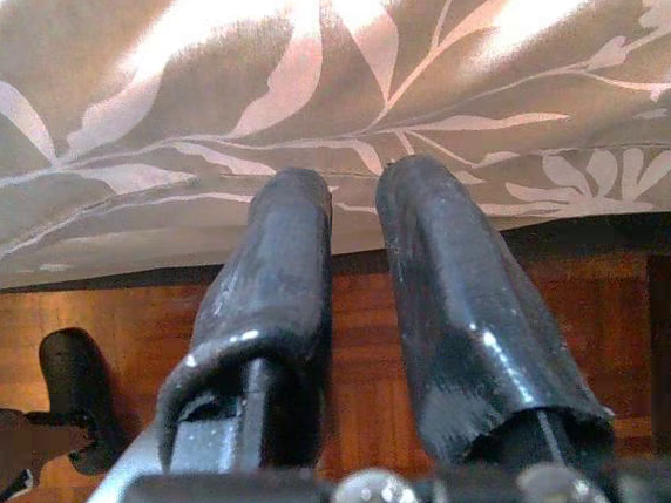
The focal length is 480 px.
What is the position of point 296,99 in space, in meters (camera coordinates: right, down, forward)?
(-0.012, -0.045, 0.141)

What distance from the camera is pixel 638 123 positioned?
0.17 metres

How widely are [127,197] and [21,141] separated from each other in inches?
1.67

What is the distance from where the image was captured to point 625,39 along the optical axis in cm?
13.4

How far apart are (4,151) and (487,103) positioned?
6.28 inches

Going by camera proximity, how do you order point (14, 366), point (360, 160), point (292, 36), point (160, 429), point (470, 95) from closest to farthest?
point (160, 429) < point (292, 36) < point (470, 95) < point (360, 160) < point (14, 366)

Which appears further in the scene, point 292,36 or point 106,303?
point 106,303

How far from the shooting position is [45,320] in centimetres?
65.8

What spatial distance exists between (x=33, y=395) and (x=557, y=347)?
766mm

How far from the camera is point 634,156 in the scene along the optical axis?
7.71 inches

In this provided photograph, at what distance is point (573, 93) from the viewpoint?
0.15m

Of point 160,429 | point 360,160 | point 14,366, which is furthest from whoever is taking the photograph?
point 14,366

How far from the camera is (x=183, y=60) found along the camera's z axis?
12.5 cm

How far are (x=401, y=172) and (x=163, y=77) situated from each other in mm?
75

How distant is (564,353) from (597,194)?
17.8cm

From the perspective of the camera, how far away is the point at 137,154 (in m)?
0.16

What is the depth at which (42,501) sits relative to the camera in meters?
0.66

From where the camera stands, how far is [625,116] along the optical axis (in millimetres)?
163

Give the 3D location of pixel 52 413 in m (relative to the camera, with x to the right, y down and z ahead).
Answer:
(-0.377, 0.216, 0.630)

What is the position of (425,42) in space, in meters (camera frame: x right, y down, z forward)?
(0.025, -0.058, 0.130)

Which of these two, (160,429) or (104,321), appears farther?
(104,321)

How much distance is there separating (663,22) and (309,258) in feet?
0.44
